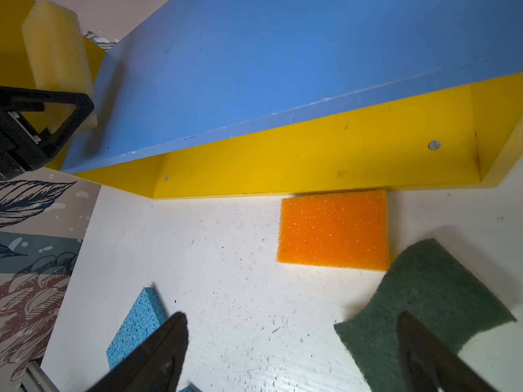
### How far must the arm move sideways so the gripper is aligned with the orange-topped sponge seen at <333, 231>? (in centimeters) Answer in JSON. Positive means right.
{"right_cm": 4.0}

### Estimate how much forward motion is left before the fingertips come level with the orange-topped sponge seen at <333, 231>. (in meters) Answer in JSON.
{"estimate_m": 0.122}

